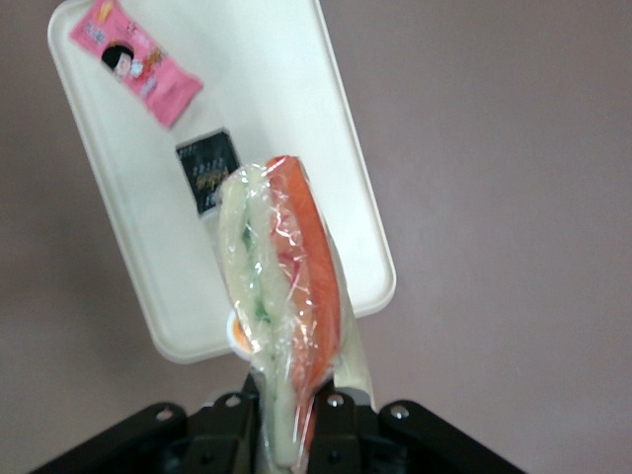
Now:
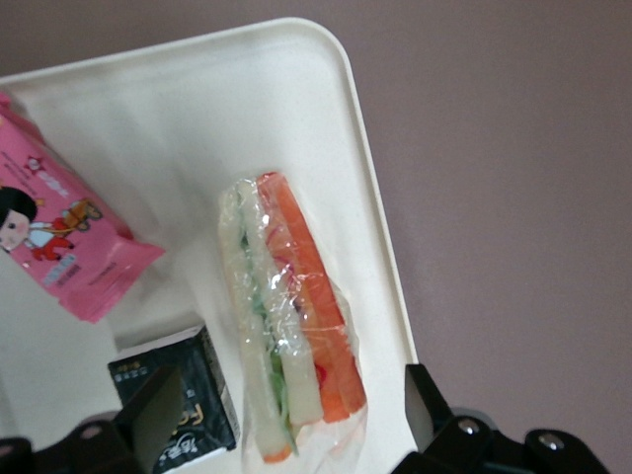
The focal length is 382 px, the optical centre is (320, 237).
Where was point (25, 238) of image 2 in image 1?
[129, 68]
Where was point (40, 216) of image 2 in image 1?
[136, 56]
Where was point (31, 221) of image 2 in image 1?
[132, 59]
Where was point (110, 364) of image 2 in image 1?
[175, 147]
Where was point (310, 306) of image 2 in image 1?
moved
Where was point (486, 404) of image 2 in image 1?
[415, 188]
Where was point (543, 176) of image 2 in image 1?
[449, 27]
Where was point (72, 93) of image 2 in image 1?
out of view
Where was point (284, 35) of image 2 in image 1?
out of view
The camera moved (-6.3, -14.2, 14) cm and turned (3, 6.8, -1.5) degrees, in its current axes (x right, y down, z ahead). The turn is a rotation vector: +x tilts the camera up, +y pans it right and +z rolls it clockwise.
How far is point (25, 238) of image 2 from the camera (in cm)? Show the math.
Same point in image 1: (129, 68)
Lens distortion: small
With the camera's turn undone = (129, 68) rotated by (-3, -6.8, 1.5) degrees = (78, 75)
Disparity in y = 75 - 238 = -163 px
Pixels from centre = 75 - 237 = -162 px
Depth = (focal length * move down - pixels from centre * move ahead) / disparity = (382 * (-14.2) - (-162) * 14) / (-163) = (-5424.4 - (-2268)) / (-163) = -3156.4 / (-163) = 19.4 cm
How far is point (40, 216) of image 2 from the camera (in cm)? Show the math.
Same point in image 1: (136, 56)
Lens distortion: small
With the camera's turn undone = (136, 56) rotated by (-3, -6.8, 1.5) degrees = (87, 63)
Disparity in y = 63 - 216 = -153 px
Pixels from centre = 63 - 237 = -174 px
Depth = (focal length * move down - pixels from centre * move ahead) / disparity = (382 * (-14.2) - (-174) * 14) / (-153) = (-5424.4 - (-2436)) / (-153) = -2988.4 / (-153) = 19.5 cm
